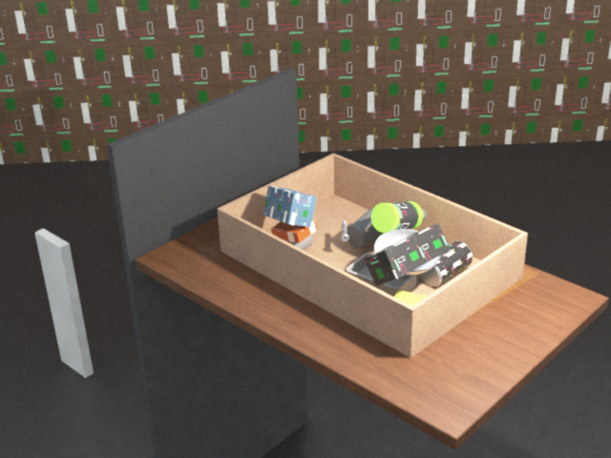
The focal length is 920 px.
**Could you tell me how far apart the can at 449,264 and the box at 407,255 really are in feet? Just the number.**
0.6

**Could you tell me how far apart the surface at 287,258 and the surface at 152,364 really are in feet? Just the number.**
1.9

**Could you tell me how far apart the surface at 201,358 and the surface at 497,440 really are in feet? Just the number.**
3.5

